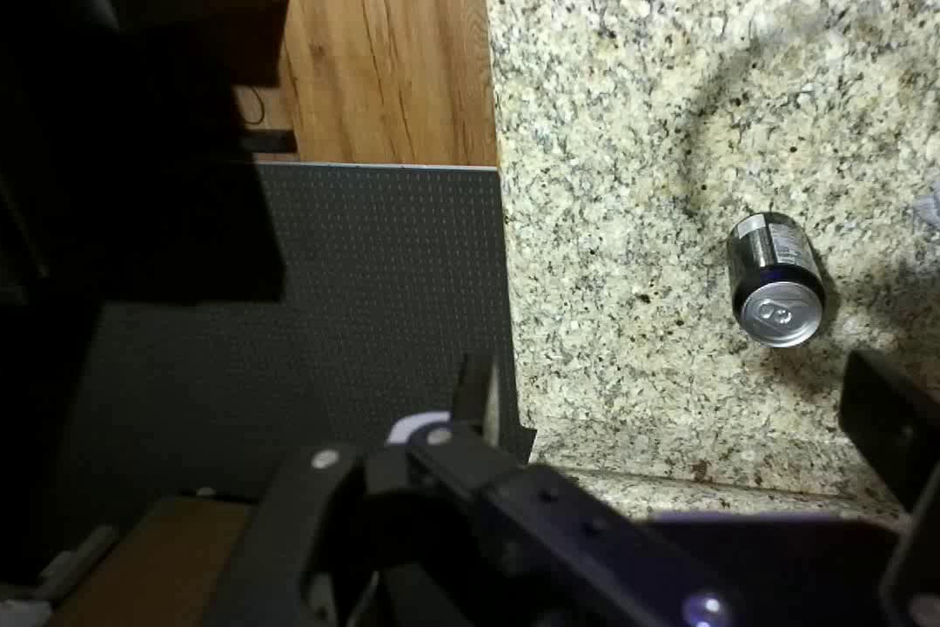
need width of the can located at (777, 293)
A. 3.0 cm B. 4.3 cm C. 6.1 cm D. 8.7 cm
C
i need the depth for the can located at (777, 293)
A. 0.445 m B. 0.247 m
A
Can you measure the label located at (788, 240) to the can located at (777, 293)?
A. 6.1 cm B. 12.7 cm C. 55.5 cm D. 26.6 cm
A
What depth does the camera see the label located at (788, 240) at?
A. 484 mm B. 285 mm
A
